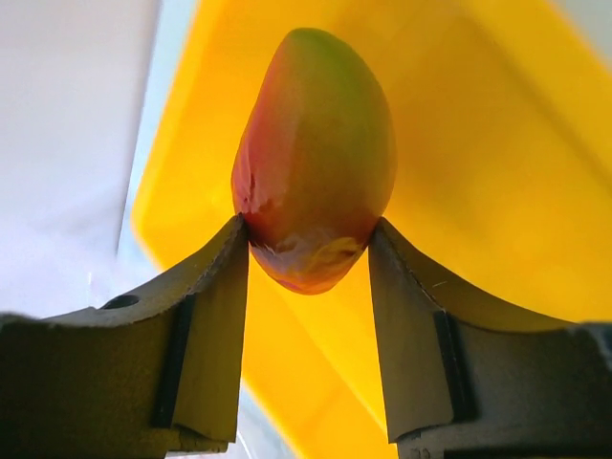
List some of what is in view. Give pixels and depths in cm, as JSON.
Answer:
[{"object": "tray", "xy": [478, 143], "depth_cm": 17.9}, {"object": "red fruit", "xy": [316, 153], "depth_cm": 11.3}]

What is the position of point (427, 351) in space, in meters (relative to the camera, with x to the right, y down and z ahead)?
(0.023, 0.023, 0.073)

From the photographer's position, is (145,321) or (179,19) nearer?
(145,321)

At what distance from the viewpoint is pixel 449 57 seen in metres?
0.174

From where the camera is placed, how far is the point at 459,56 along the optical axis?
0.171 metres

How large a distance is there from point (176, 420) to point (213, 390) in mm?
25

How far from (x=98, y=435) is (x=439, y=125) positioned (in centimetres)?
18.7

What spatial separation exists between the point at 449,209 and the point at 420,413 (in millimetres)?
137

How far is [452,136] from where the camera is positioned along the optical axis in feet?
0.612

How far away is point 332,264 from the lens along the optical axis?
131mm

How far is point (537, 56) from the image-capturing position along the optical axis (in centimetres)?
14.8

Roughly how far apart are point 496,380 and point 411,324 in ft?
0.118

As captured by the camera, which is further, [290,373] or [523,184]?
[290,373]

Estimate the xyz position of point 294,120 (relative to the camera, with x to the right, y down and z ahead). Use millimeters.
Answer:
(-5, -33, 112)

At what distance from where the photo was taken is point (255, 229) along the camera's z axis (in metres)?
0.132

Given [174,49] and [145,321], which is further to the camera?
[174,49]

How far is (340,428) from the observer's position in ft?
0.903

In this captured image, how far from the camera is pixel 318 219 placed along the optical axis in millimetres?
121
